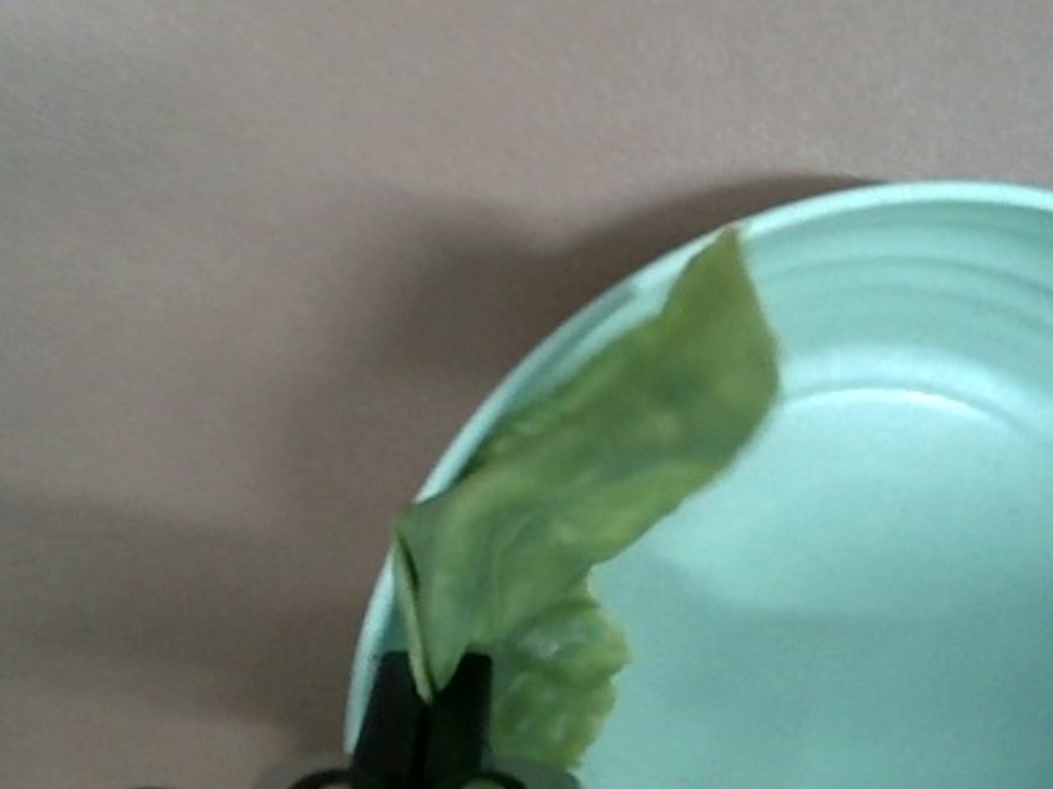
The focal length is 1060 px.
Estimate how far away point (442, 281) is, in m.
0.185
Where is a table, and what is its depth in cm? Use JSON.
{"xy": [167, 91], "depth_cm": 17.5}
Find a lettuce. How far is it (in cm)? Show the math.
Position in the image: (589, 501)
Opposite edges: (484, 655), (705, 246)
Size in pixels = √((705 - 484)² + (655 - 246)²) = 465 px
True size ≈ 7.1 cm
Distance = focal length · true size / size in pixels = 1060 · 7.1 / 465 = 16.2 cm
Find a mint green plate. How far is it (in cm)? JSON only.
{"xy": [1040, 662], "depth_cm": 20.3}
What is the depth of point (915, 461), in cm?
19.5
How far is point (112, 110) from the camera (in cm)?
17.4
